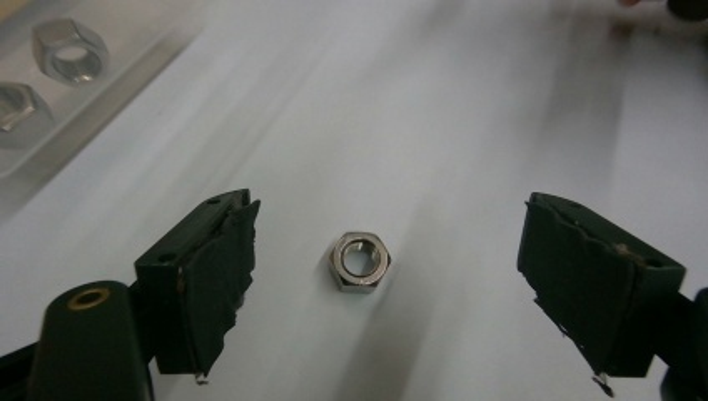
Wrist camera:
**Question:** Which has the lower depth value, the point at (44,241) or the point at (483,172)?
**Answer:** The point at (44,241).

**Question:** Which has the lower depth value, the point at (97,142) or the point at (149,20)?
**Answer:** The point at (97,142).

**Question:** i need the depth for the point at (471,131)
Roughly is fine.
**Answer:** Roughly 18cm.

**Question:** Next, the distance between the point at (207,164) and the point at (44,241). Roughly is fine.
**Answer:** Roughly 7cm.

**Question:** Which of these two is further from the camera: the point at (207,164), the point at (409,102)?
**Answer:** The point at (409,102).

